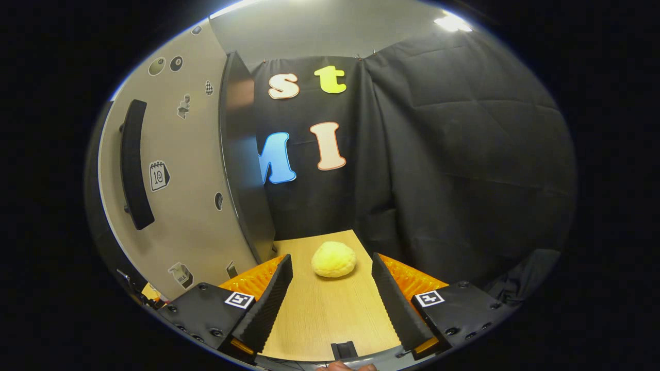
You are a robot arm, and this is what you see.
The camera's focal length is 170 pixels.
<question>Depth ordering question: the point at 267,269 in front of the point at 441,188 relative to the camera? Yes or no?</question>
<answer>yes</answer>
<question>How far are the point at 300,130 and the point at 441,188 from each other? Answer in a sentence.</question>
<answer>It comes to 78.0 centimeters.</answer>
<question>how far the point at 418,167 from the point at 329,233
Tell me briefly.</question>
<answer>64.5 centimeters</answer>
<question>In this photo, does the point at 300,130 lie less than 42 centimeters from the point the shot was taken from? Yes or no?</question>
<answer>no</answer>
